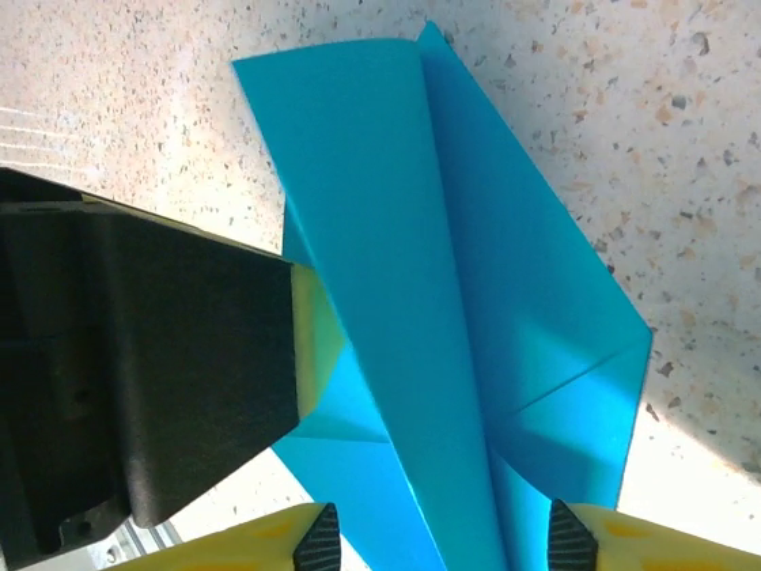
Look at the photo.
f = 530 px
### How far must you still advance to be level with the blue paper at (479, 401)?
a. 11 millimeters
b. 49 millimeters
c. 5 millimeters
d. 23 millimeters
b

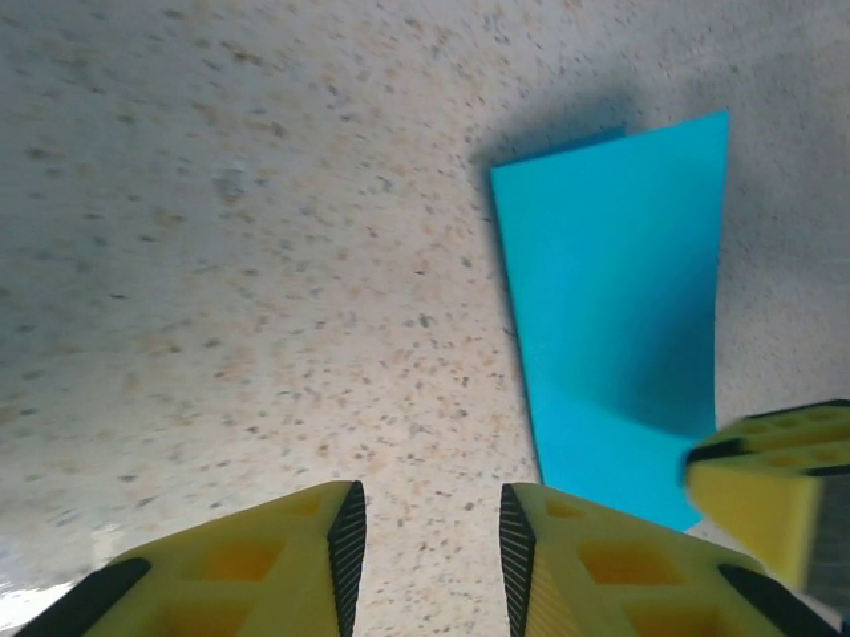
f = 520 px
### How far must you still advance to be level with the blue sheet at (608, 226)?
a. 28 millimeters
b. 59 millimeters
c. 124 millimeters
c

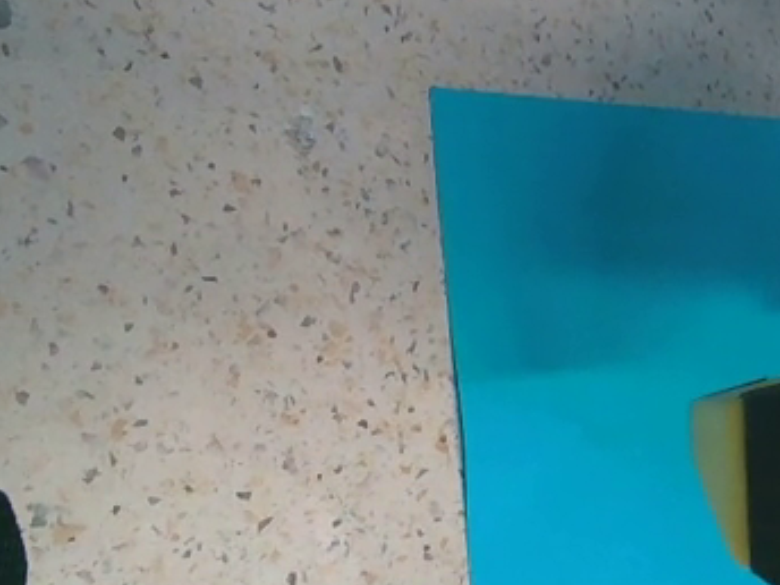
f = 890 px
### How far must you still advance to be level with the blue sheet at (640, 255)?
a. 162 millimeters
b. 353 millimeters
a

